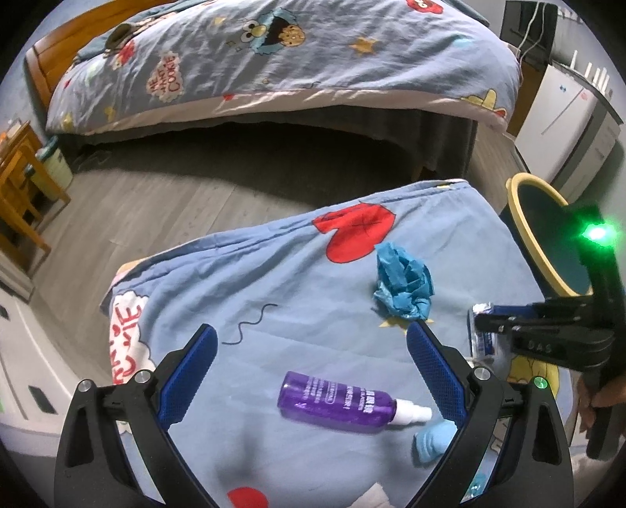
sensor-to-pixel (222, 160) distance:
0.671 m
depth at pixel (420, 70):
0.273 m
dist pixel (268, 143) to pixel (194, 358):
0.749 m
